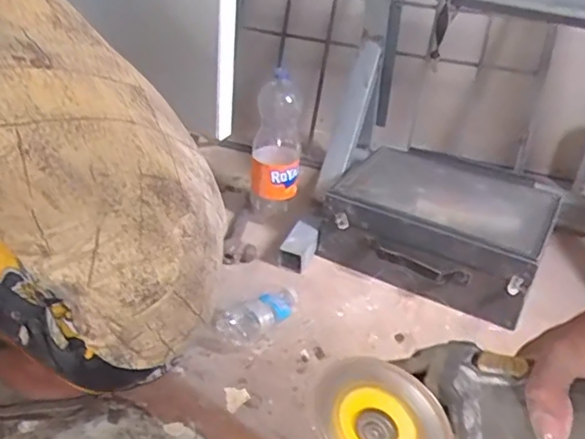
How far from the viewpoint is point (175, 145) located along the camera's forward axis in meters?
0.734

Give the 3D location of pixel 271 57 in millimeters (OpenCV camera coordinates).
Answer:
(-64, -488, 1790)

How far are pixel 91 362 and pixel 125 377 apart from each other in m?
0.054

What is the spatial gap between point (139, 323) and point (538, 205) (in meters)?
0.901

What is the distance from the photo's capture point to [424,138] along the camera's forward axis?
1714 millimetres

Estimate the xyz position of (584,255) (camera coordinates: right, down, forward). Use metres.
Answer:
(0.665, 0.082, 1.386)

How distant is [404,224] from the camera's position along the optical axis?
1167mm

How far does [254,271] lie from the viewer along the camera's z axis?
1.207 metres

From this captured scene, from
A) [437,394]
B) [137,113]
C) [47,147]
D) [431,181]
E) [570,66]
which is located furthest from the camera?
[570,66]

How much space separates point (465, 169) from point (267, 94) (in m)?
0.471

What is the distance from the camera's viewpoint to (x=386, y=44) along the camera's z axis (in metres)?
1.393

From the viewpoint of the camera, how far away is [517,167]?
147.5 cm

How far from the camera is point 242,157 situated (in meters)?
1.764

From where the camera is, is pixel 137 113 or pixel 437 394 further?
pixel 137 113

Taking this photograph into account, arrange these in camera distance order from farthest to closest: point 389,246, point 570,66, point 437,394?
point 570,66, point 389,246, point 437,394

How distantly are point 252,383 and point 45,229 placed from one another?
0.444 m

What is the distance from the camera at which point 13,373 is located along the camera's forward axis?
0.838 meters

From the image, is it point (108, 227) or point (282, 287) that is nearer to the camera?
point (108, 227)

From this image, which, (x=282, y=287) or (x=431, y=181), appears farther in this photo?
(x=431, y=181)

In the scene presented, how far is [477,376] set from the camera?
406mm

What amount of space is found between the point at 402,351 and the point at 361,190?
13.32 inches

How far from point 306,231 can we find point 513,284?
408mm

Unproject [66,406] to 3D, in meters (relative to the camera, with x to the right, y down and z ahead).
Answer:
(-0.316, 0.261, 0.848)
